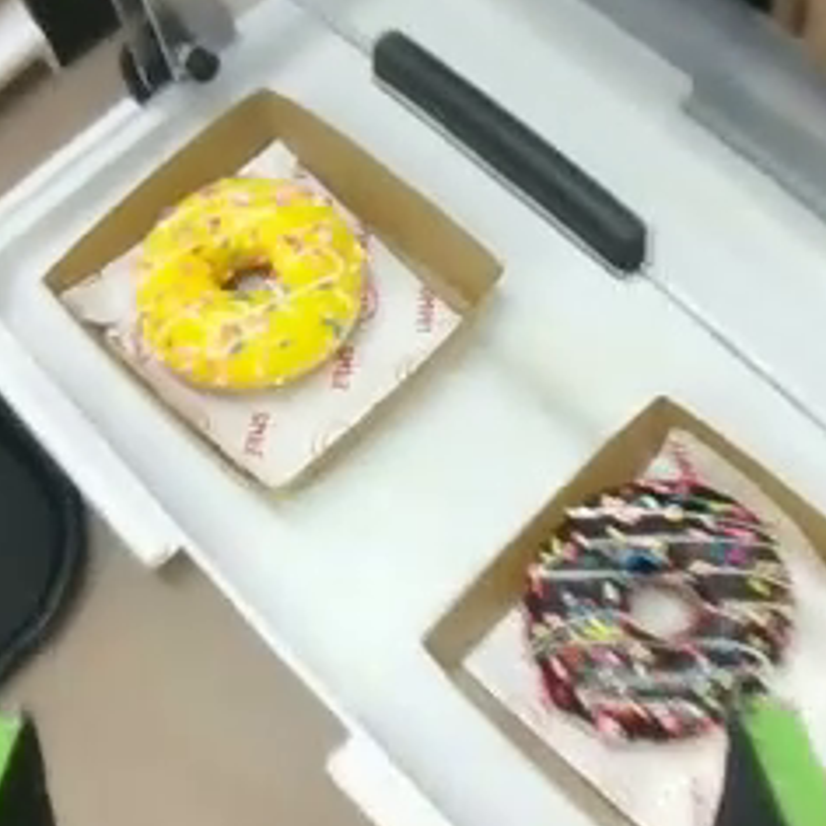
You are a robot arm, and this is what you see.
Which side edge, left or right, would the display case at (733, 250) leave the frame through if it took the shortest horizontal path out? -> Right.
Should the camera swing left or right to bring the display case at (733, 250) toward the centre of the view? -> Right.
